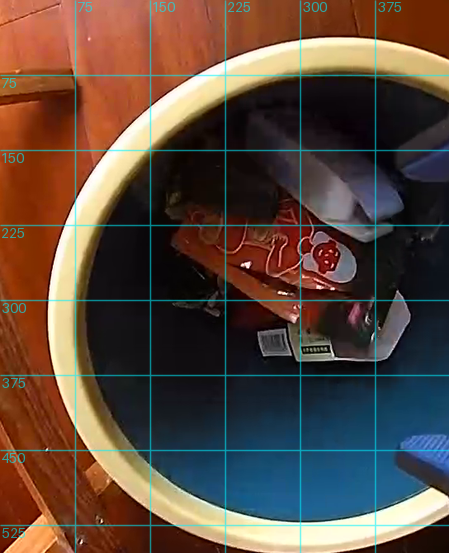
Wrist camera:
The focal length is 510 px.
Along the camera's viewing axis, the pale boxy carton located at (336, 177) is 30cm out.
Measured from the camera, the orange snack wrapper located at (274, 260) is 32cm away.
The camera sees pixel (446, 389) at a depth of 28cm.
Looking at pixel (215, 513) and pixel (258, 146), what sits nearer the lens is pixel (215, 513).
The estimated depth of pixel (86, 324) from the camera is 21cm.
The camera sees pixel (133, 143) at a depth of 17cm.
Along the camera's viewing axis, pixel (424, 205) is 32cm out.
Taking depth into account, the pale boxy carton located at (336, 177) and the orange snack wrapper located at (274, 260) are 6cm apart.
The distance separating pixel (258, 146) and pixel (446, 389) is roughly 19cm.
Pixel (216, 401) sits 30cm from the camera.
